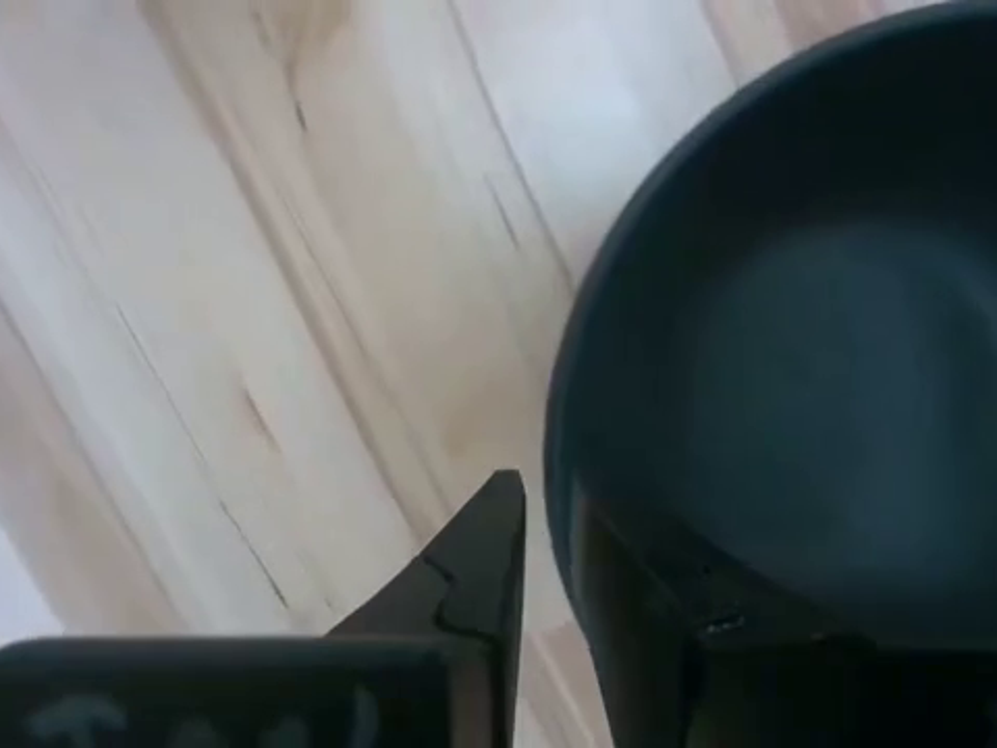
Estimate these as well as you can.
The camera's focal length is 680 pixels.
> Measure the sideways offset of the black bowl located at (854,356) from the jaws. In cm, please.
8.5 cm to the right
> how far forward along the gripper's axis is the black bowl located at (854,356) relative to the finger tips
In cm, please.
Around 6.8 cm
